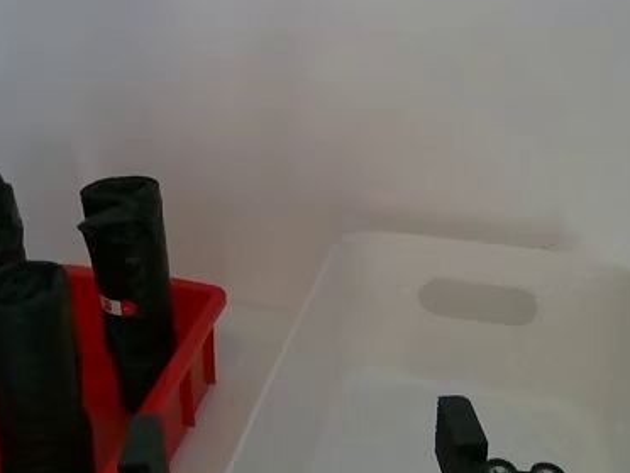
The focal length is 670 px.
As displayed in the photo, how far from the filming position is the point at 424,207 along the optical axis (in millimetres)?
518

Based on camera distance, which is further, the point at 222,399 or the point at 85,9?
the point at 85,9

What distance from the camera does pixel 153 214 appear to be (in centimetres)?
39.3

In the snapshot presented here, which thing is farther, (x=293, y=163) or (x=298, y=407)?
(x=293, y=163)

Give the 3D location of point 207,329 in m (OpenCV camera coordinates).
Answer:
(-0.071, 0.061, 0.436)

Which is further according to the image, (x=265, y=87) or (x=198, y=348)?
(x=265, y=87)

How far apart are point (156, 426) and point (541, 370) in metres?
0.364

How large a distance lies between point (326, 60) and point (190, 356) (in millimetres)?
233

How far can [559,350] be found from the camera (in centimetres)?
45.4

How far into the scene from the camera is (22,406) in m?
0.298

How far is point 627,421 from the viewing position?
1.298 ft

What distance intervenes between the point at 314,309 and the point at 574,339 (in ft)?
0.603

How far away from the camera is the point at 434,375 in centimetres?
48.5

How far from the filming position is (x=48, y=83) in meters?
0.542

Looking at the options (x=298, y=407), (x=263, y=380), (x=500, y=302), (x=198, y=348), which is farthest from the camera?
(x=263, y=380)

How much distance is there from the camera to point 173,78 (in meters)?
0.518

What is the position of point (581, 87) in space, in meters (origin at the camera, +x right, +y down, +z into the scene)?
(0.180, -0.101, 0.456)

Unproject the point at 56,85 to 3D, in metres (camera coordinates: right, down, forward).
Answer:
(-0.215, -0.125, 0.541)

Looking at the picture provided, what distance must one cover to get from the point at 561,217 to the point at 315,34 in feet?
0.736

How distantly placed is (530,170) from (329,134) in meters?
0.150

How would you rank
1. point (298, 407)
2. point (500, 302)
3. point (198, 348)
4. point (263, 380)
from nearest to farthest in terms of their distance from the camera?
point (298, 407), point (198, 348), point (500, 302), point (263, 380)

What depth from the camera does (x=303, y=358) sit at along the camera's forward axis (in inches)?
14.59

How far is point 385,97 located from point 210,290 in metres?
0.189
